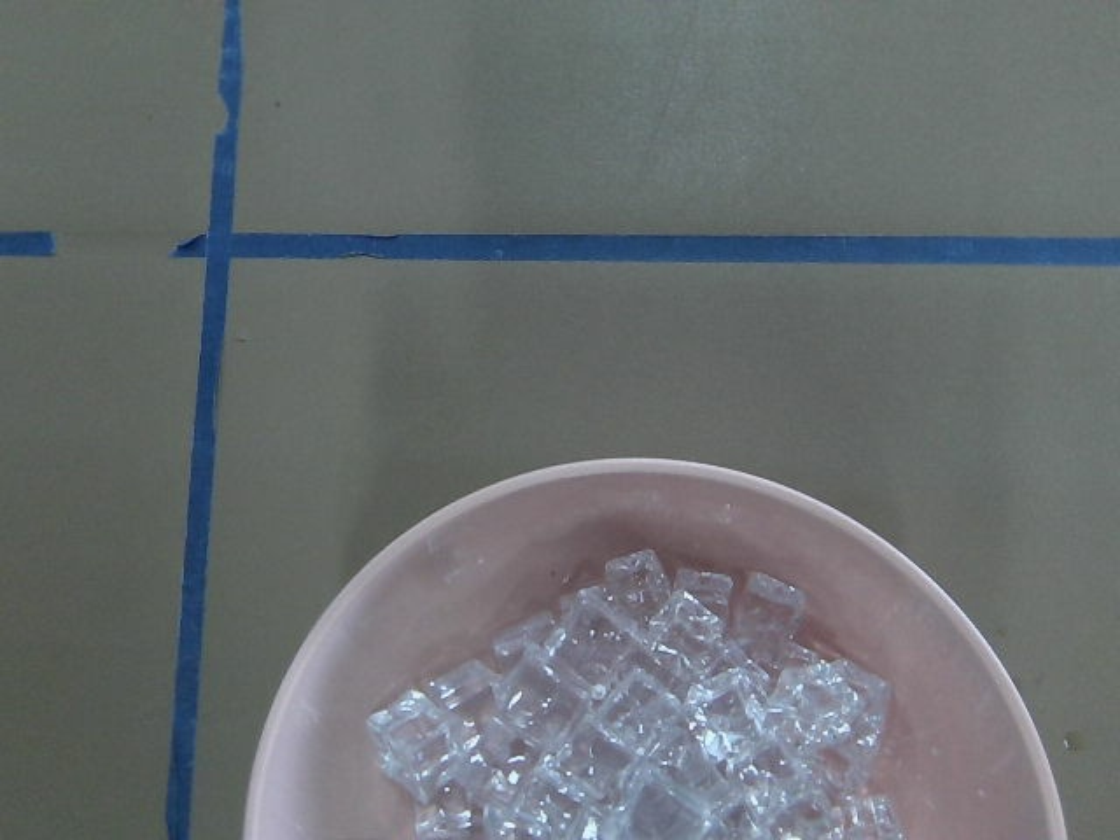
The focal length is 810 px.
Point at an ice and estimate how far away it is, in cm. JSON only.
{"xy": [709, 587], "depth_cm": 26.8}
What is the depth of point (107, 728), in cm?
31.8
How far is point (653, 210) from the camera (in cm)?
31.0
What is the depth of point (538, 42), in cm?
31.9
